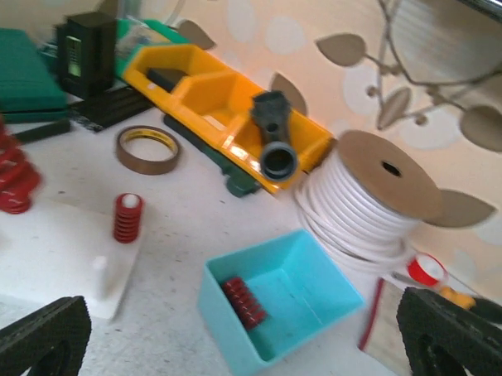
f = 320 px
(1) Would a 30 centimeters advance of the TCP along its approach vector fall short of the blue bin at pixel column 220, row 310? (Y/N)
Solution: N
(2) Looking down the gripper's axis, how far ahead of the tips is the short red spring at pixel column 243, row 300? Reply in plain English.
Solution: The forward offset of the short red spring at pixel column 243, row 300 from the gripper's fingertips along the approach axis is 18.0 centimeters.
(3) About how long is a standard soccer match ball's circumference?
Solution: About 70 centimetres
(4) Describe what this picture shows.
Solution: A cluttered pale work surface holds a light blue bin, red coiled parts, a roll of brown tape, a spool of white cord and a yellow-orange tray, with dark gripper fingers at the bottom corners and a leaf-patterned backdrop behind.
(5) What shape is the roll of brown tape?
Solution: It is a round ring with a hole in the middle.
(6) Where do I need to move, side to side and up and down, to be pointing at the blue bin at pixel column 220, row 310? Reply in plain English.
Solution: Along its own axes, the gripper should go toward the blue bin at pixel column 220, row 310 by 1.6 centimeters to the left and 15.1 centimeters down.
